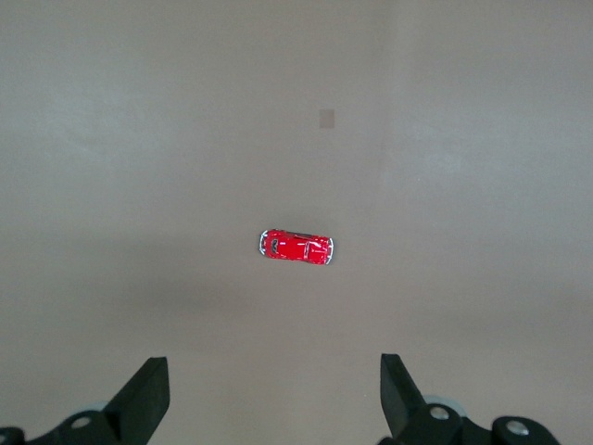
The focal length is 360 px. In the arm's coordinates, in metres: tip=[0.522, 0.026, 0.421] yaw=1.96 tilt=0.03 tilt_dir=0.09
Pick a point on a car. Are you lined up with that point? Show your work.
Car: at (279, 245)
Going straight down, the gripper lands at: (295, 234)
Gap right in the image ≈ -0.026 m
Gap up in the image ≈ -0.015 m
Image right, in the arm's axes = (cos(yaw), sin(yaw)) = (cos(1.96), sin(1.96)) = (-0.379, 0.925)
Image up, in the arm's axes = (-sin(yaw), cos(yaw)) = (-0.925, -0.379)
Move = gap right * image right + gap up * image up = -0.026 * (-0.379, 0.925) + (-0.015) * (-0.925, -0.379) = (0.024, -0.018) m
Target = tip + move = (0.522, 0.026) + (0.024, -0.018) = (0.546, 0.008) m
Distance to move = sqrt(0.024^2 + (-0.018)^2) = 0.030 m
Lined up (within 0.02 m)? 0.030 >= 0.02, so no
